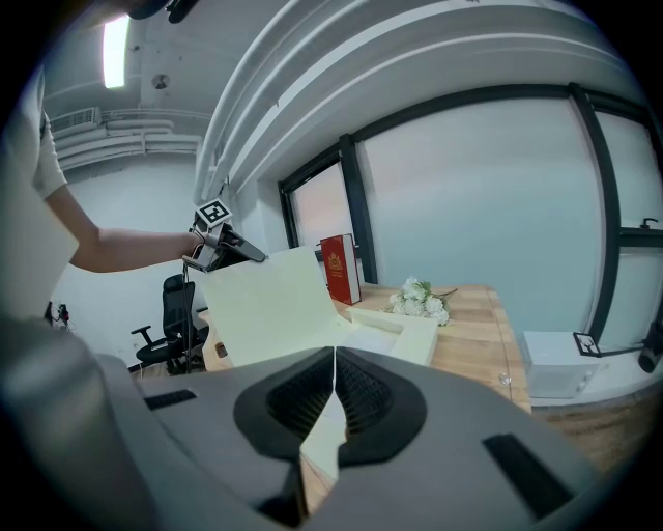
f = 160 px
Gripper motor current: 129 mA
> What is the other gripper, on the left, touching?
The box's raised lid
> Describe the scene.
A pale cream box sits open on a wooden table, its lid held up by a gripper device at the end of a person's arm. A red book-like object and a bunch of white flowers are also on the table. Behind are large frosted windows with dark frames, a black office chair and exposed pipes along the ceiling.
> closer one? the spot at (351, 246) / the spot at (199, 208)
spot at (199, 208)
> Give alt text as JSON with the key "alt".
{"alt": "Wrist-camera view of an open cream box on a wooden table, with white flowers and a red book-like object nearby"}
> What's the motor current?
129 mA
> Check which of the spot at (438, 340) and the spot at (272, 175) is farther from the camera.
spot at (272, 175)
> Is the raised cover at (270, 302) nearer to the camera than the spot at (358, 221), or the other way round?
raised cover at (270, 302)
